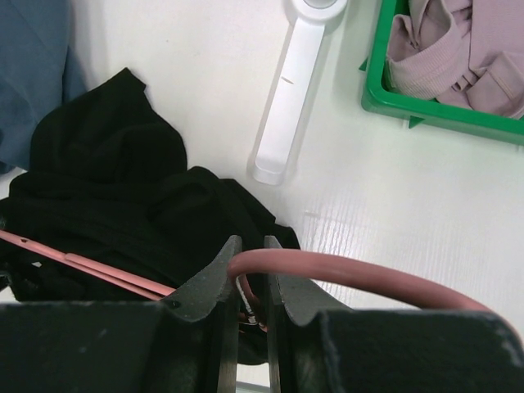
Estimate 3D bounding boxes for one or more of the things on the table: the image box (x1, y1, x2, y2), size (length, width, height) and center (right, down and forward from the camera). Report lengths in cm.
white plastic handle: [253, 18, 325, 185]; [16.0, 3.0, 2.7]; [2.5, -8.9, 30.7] cm

